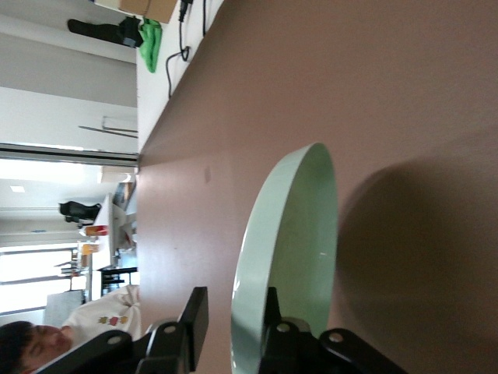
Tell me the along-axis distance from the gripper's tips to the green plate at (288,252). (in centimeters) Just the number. 5.5
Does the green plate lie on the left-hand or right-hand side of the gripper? right
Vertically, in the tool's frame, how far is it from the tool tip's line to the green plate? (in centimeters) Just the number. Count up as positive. +1.2
